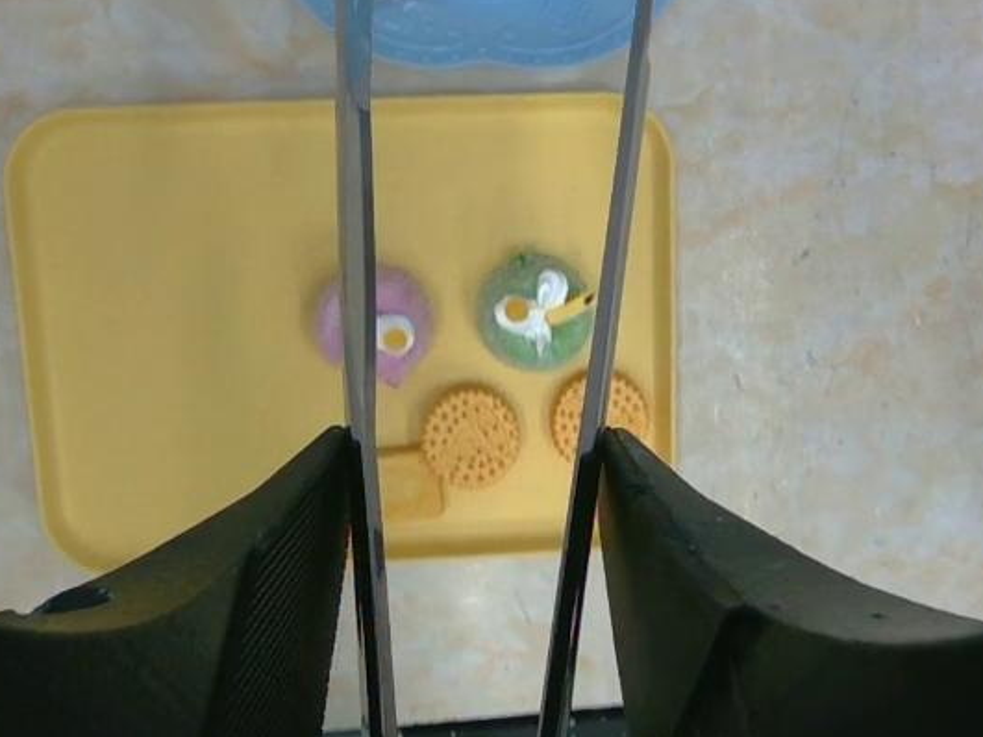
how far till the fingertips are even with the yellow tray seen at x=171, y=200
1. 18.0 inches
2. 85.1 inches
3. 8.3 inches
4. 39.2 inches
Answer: 3. 8.3 inches
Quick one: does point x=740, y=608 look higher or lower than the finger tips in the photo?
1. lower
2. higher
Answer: 1. lower
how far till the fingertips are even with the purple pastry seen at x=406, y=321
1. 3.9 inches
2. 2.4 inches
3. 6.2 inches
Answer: 3. 6.2 inches
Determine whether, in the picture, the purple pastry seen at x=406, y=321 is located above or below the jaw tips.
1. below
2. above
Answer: 2. above
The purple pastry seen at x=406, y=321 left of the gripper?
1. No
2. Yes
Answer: 2. Yes
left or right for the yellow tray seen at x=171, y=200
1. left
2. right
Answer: 1. left
